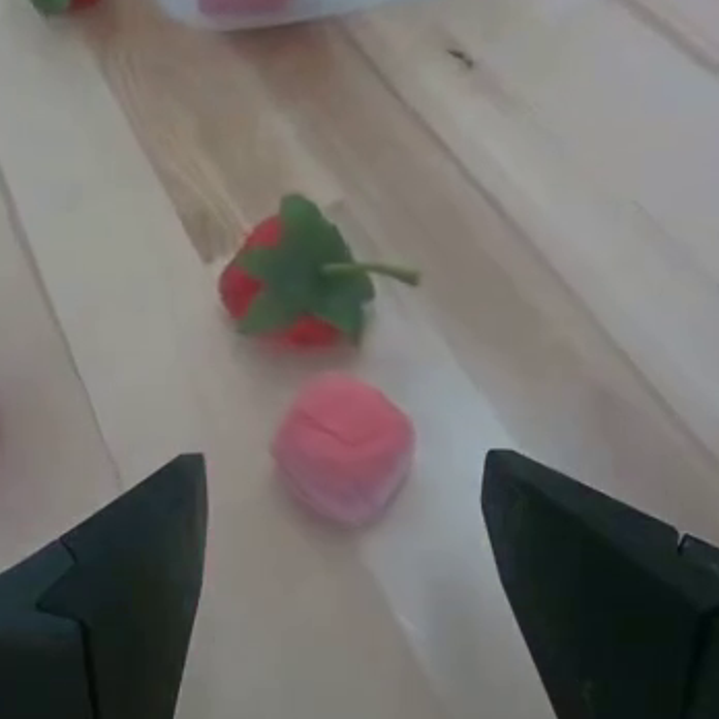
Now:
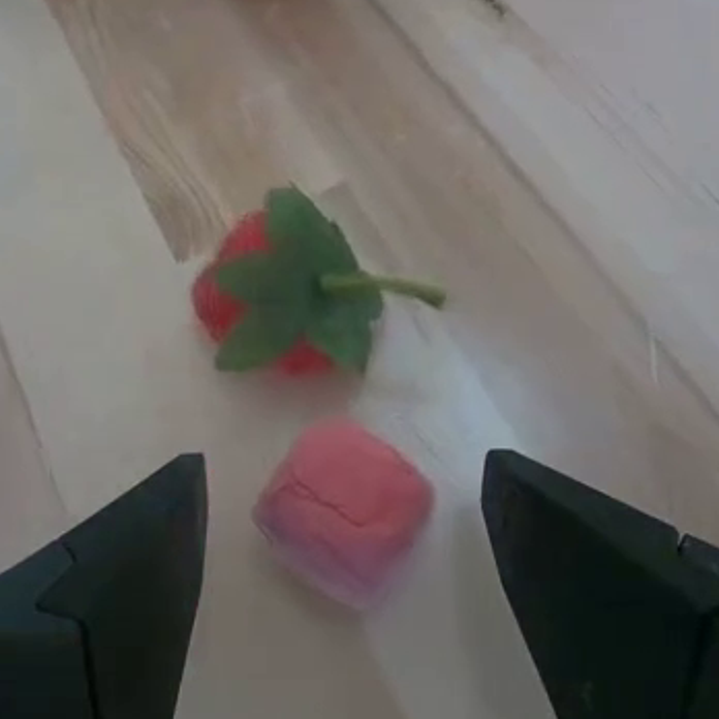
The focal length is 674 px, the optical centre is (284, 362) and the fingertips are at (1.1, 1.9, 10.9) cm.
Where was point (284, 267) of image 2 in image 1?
[291, 257]
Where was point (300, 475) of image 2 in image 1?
[307, 410]
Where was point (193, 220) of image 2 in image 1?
[218, 231]
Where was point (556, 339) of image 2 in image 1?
[516, 322]
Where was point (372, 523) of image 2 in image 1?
[364, 444]
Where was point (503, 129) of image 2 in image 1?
[471, 158]
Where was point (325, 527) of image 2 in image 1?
[326, 451]
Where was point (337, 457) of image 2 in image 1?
[336, 397]
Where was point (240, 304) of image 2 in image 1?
[257, 284]
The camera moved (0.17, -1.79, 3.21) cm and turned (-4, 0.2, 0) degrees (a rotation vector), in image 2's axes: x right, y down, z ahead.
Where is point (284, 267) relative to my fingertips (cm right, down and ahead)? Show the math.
Same point in image 1: (291, 257)
Lens distortion: small
Without the rotation = (291, 257) rotated by (4, -0.2, 0) degrees = (289, 208)
Parallax in y = 208 - 267 = -59 px
Pixels from centre = 208 - 362 = -154 px
Depth = (focal length * move down - pixels from centre * move ahead) / parallax = (674 * (-1.79) - (-154) * 3.21) / (-59) = (-1206.46 - (-494.34)) / (-59) = -712.12 / (-59) = 12.1 cm
Right of the camera = (x - centre x) * depth / focal length = (284 - 284) * 12.1 / 674 = 0.0 cm
Down from the camera = (y - centre y) * depth / focal length = (267 - 362) * 12.1 / 674 = -1.7 cm
From the fingertips = (right, down, depth) - fingertips = (0.0, -1.7, 12.1) - (1.1, 1.9, 10.9) = (-1.1, -3.6, 1.2) cm
Would the fingertips close on that exact spot? no
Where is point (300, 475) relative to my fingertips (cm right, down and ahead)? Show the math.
Same point in image 1: (307, 410)
Lens distortion: small
Without the rotation = (307, 410) rotated by (4, -0.2, 0) degrees = (305, 363)
Parallax in y = 363 - 475 = -112 px
Pixels from centre = 363 - 362 = 1 px
Depth = (focal length * move down - pixels from centre * move ahead) / parallax = (674 * (-1.79) - 1 * 3.21) / (-112) = (-1206.46 - 3.21) / (-112) = -1209.67 / (-112) = 10.8 cm
Right of the camera = (x - centre x) * depth / focal length = (300 - 284) * 10.8 / 674 = 0.3 cm
Down from the camera = (y - centre y) * depth / focal length = (475 - 362) * 10.8 / 674 = 1.8 cm
From the fingertips = (right, down, depth) - fingertips = (0.3, 1.8, 10.8) - (1.1, 1.9, 10.9) = (-0.8, -0.1, -0.1) cm
Would the fingertips close on that exact spot? yes
